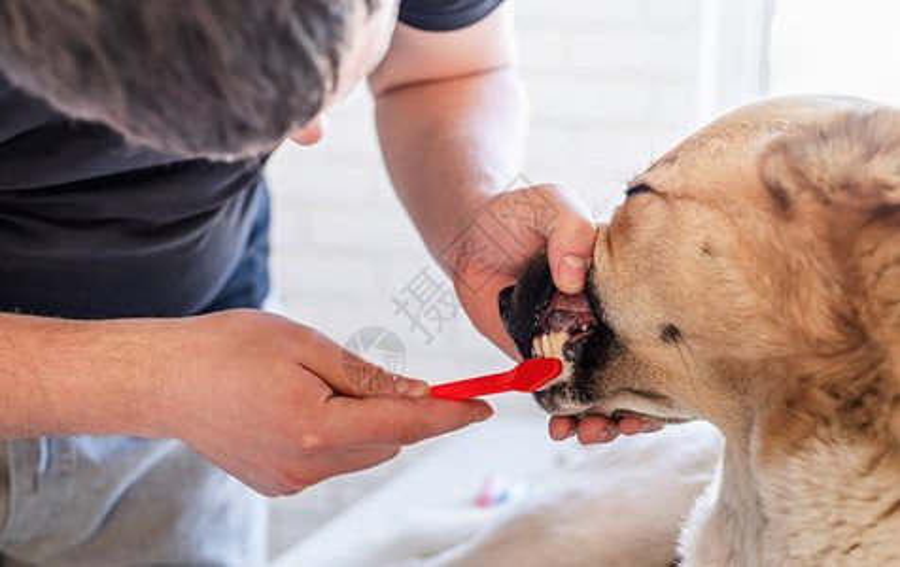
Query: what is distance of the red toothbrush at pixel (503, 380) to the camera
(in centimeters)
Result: 92.8 centimeters
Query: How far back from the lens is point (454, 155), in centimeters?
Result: 111.7 centimeters
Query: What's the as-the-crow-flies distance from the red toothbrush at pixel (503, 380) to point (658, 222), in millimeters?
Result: 128 millimeters
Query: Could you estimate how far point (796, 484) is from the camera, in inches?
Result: 33.8 inches
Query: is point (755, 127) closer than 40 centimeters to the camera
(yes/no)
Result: no
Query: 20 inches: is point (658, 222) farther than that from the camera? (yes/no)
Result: yes
